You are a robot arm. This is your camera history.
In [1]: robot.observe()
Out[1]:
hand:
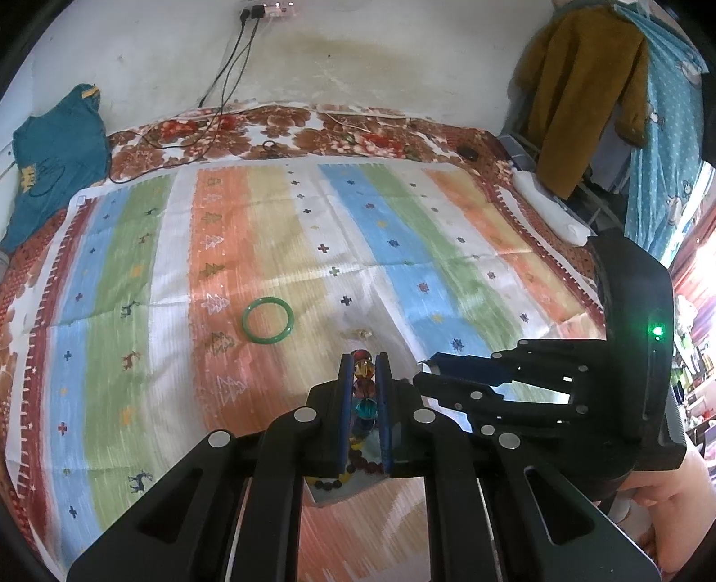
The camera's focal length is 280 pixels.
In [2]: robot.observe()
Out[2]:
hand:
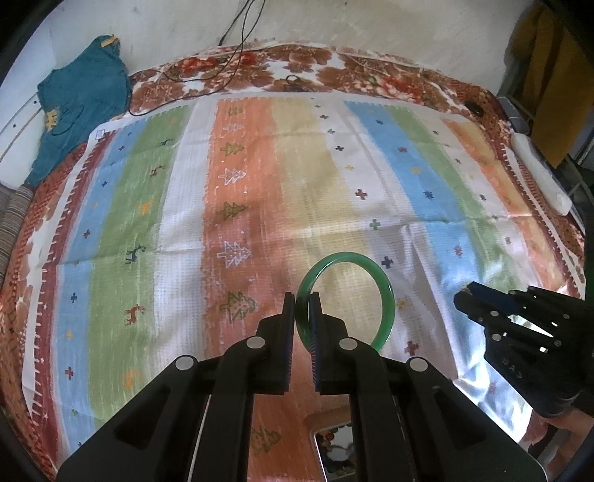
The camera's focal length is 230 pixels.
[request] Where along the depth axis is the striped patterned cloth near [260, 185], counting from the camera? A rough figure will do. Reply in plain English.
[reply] Its depth is about 325 mm.
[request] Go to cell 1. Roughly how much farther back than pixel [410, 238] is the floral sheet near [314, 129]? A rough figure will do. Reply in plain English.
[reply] Around 225 mm deeper.
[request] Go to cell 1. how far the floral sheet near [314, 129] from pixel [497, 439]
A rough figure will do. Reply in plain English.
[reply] Estimated: 921 mm.
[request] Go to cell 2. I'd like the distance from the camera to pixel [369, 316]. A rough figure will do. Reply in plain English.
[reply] It's roughly 247 mm from the lens.
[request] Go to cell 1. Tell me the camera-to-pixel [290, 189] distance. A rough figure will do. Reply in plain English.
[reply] I'd say 572 mm.
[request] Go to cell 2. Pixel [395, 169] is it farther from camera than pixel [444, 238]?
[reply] yes
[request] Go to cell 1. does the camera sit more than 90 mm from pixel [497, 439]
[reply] no
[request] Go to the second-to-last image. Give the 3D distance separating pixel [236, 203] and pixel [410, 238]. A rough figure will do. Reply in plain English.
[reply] It's about 363 mm.
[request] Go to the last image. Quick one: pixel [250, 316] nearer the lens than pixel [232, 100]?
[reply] yes
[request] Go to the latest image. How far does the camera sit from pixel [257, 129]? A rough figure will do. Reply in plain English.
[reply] Roughly 394 mm.
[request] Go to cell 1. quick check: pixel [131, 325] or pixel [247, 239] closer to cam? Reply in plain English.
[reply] Pixel [131, 325] is closer to the camera.
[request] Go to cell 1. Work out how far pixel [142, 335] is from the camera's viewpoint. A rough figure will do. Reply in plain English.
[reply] 290 mm, roughly.
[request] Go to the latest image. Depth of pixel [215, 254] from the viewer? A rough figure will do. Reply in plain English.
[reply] Estimated at 267 mm.
